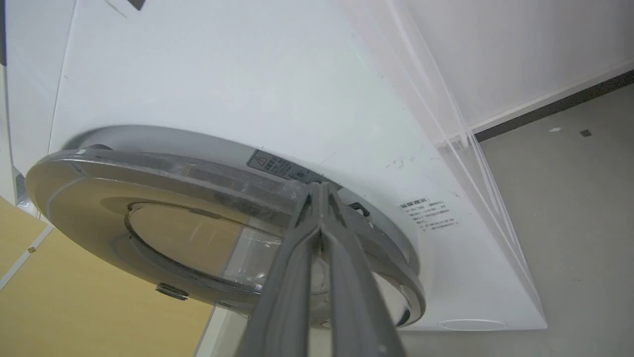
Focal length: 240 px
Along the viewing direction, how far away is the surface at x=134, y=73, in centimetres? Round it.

14 cm or so.

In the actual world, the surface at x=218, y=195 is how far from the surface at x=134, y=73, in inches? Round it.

Estimated: 3 in.

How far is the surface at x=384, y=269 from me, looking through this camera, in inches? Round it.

It's 7 in away.

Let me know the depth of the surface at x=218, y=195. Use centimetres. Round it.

The depth is 14 cm.

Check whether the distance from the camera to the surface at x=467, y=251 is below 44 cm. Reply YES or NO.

YES

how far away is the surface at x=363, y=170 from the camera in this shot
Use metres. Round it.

0.17 m or so.

